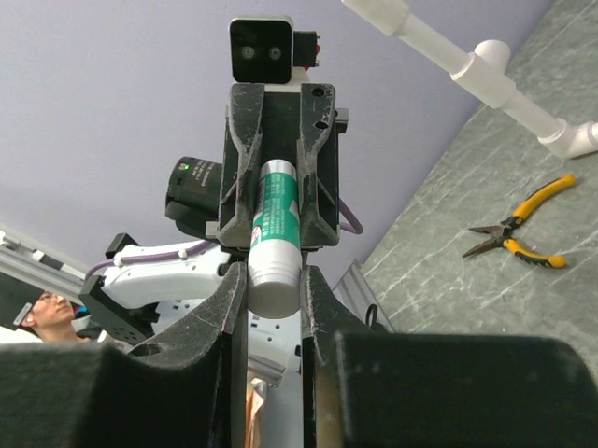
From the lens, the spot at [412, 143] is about 29.6 in away.
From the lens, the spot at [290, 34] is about 10.3 in away.
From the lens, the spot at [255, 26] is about 10.1 in away.
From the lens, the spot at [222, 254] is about 15.7 in away.
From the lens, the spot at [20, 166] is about 28.9 in away.
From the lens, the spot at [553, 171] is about 19.7 in away.
